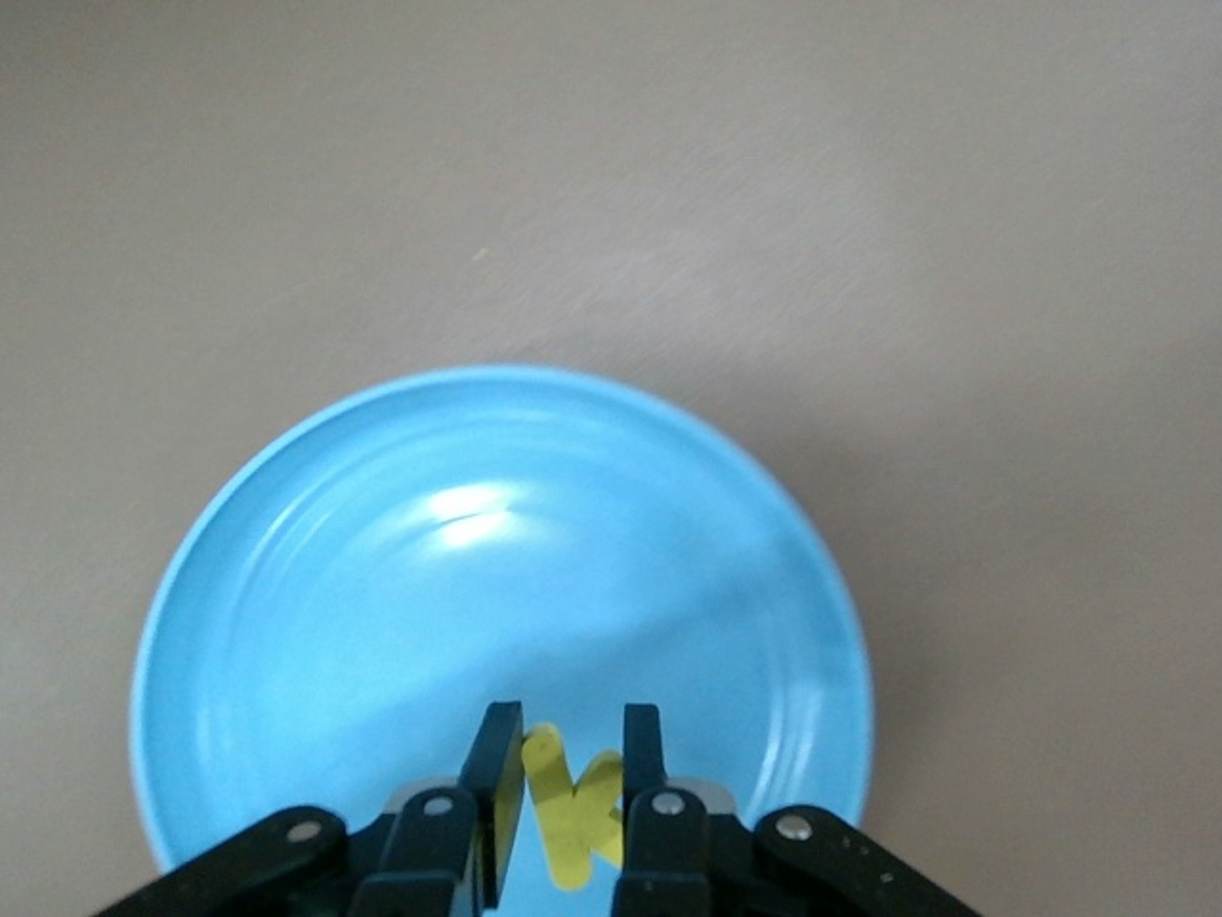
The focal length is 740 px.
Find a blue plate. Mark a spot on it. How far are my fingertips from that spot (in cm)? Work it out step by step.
Where the fingertips would meet: at (570, 746), depth: about 16.4 cm
Blue plate: at (464, 539), depth: about 21.1 cm
Ahead = object depth - fingertip depth = 21.1 - 16.4 = 4.7 cm
Right of the fingertips: about -3.3 cm
Down from the fingertips: about -4.1 cm
Distance = sqrt(ahead^2 + right^2 + down^2) = sqrt(4.7^2 + (-3.3)^2 + (-4.1)^2) = 7.1 cm
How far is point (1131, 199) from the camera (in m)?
0.214
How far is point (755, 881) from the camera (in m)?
0.106
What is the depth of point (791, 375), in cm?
21.7
